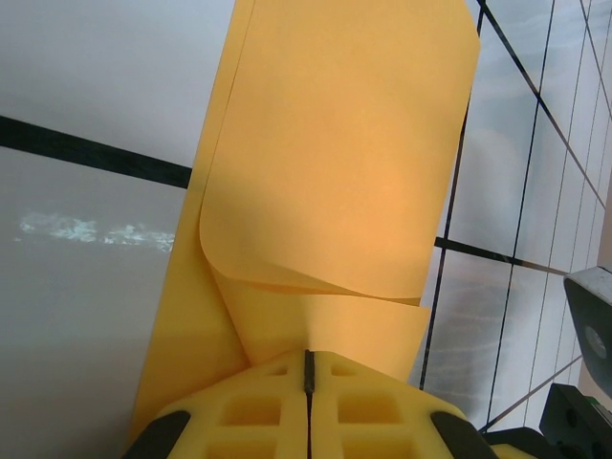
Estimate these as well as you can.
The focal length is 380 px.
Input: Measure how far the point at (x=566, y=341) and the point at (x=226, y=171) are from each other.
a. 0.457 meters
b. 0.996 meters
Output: a
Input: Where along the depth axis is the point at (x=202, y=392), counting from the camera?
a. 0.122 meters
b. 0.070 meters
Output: b
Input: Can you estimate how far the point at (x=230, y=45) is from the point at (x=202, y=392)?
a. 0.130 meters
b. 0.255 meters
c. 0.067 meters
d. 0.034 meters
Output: c
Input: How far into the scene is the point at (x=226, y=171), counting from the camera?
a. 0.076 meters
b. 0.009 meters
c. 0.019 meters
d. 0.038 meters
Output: a
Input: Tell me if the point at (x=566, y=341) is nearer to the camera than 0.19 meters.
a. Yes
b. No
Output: b
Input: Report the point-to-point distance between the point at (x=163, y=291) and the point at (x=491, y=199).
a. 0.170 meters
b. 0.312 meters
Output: a
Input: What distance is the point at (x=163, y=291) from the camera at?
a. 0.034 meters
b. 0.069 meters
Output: b
